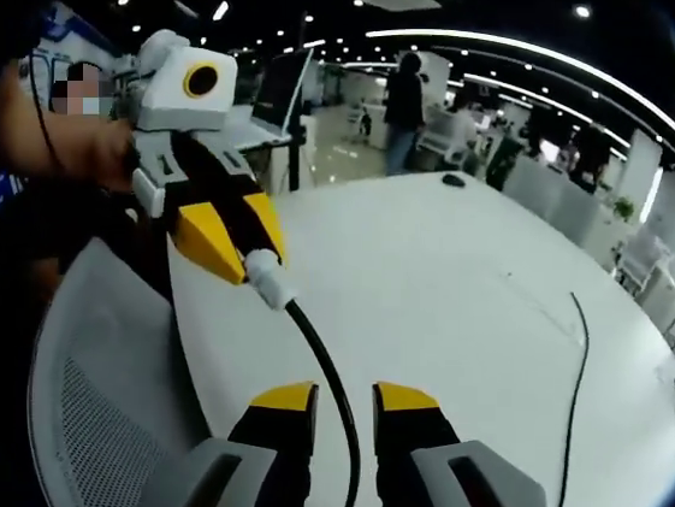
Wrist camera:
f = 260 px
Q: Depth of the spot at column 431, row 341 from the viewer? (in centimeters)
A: The camera sees the spot at column 431, row 341 at a depth of 32.9 centimeters.
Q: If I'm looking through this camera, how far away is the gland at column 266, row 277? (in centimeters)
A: The camera depth at the gland at column 266, row 277 is 11.9 centimeters.
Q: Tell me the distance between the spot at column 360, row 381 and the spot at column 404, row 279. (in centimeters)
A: The straight-line distance between the spot at column 360, row 381 and the spot at column 404, row 279 is 20.8 centimeters.
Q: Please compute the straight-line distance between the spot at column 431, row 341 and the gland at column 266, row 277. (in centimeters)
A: The segment joining the spot at column 431, row 341 and the gland at column 266, row 277 has a length of 29.1 centimeters.
